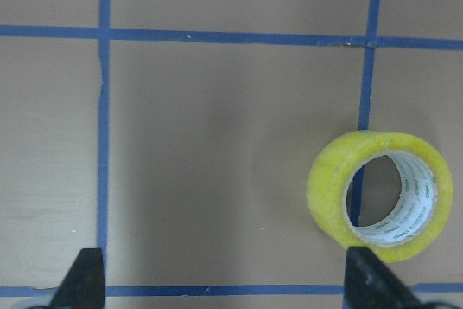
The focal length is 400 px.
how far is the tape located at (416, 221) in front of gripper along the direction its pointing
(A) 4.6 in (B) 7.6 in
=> B
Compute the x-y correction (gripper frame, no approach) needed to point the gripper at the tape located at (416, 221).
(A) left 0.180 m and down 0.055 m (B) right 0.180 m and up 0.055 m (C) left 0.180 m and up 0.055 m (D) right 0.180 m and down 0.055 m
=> D
